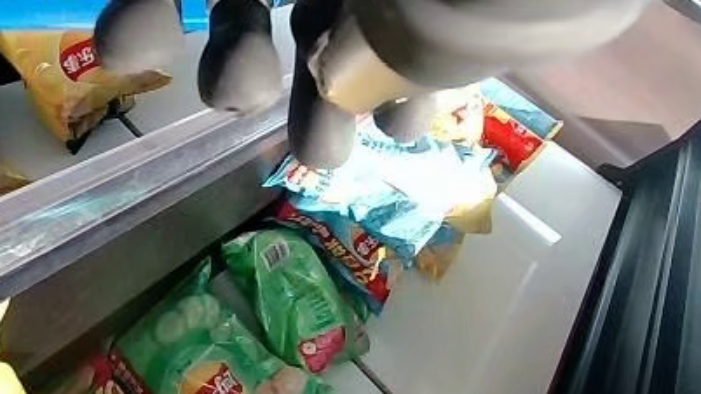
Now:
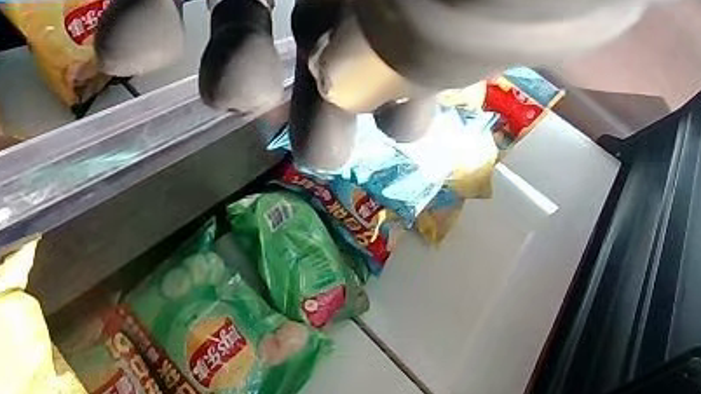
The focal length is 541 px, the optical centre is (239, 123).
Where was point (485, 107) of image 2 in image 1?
[483, 141]
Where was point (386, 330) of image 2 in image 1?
[387, 372]
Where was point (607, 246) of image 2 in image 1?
[612, 279]
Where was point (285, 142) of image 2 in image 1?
[281, 179]
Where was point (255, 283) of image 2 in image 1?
[252, 324]
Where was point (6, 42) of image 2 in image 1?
[1, 79]
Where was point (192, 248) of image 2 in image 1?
[187, 289]
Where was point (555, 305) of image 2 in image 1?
[560, 343]
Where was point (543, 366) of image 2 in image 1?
out of view
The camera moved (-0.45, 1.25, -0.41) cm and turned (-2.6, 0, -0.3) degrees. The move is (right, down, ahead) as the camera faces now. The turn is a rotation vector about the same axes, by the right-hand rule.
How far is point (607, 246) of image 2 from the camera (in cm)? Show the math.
In image 1: (612, 279)
Lens distortion: small
With the camera's turn undone = (612, 279) rotated by (2.6, 0, 0.3) degrees = (607, 255)
Parallax in y = 255 − 246 = 9 px, too small to triangulate
Depth by eye ≈ 76.1 cm
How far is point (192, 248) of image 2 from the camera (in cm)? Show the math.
In image 1: (187, 289)
Lens distortion: small
With the camera's turn undone = (187, 289) rotated by (2.6, 0, 0.3) degrees = (187, 262)
Parallax in y = 262 − 248 = 14 px
Pixels from centre = 262 − 123 = 139 px
Depth = (focal length × move down − pixels from centre × move ahead) ÷ parallax = (541 × 1.25 − 139 × (-0.41)) ÷ 14 = (676.25 − (-56.99)) ÷ 14 = 733.24 ÷ 14 = 52.4 cm
